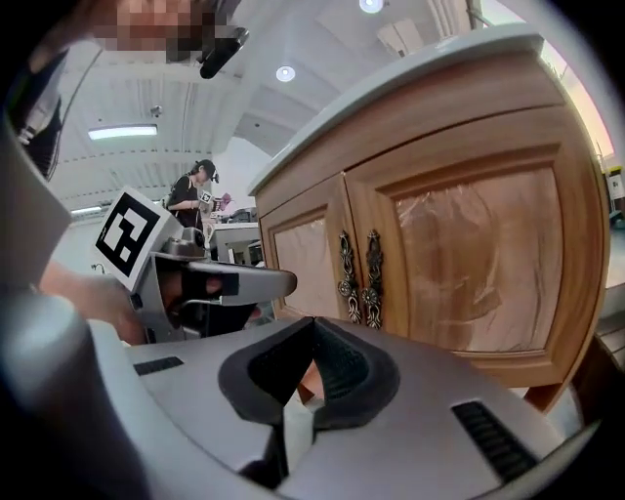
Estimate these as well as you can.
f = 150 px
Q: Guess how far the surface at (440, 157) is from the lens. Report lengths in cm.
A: ~10.0 centimeters.
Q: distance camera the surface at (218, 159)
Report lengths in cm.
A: ~251.0 centimeters.
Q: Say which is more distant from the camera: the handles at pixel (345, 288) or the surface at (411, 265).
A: The handles at pixel (345, 288).
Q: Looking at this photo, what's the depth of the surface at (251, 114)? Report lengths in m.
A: ~4.636 meters.
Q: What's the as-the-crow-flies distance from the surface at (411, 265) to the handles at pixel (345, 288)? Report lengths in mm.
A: ~91 millimeters.
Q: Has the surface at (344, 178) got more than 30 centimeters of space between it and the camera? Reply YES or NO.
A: NO.
